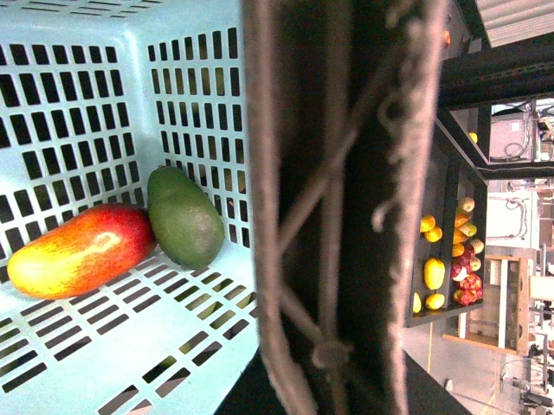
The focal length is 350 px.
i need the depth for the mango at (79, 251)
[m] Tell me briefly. The estimated depth of the mango at (79, 251) from the camera is 0.251 m.
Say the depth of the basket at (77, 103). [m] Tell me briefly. The basket at (77, 103) sits 0.269 m from the camera.
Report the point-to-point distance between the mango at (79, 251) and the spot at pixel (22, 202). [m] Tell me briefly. The 3D distance between the mango at (79, 251) and the spot at pixel (22, 202) comes to 0.061 m.
